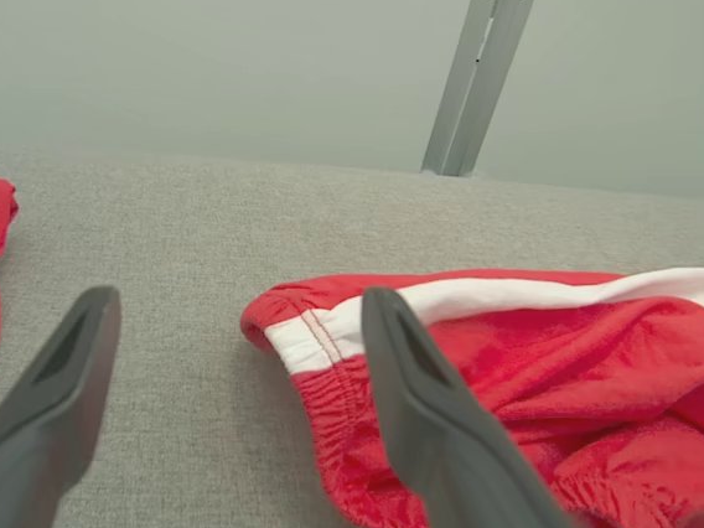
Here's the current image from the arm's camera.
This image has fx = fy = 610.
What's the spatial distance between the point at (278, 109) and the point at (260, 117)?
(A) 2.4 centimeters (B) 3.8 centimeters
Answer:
(A)
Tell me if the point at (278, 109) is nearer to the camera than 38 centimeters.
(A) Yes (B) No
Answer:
(B)
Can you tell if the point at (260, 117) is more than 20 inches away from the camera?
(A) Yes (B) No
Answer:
(A)
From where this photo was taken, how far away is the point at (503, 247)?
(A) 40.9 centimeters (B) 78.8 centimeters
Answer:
(A)
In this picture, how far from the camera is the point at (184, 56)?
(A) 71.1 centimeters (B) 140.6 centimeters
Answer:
(A)
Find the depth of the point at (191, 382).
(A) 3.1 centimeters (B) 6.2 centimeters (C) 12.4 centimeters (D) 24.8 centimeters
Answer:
(D)
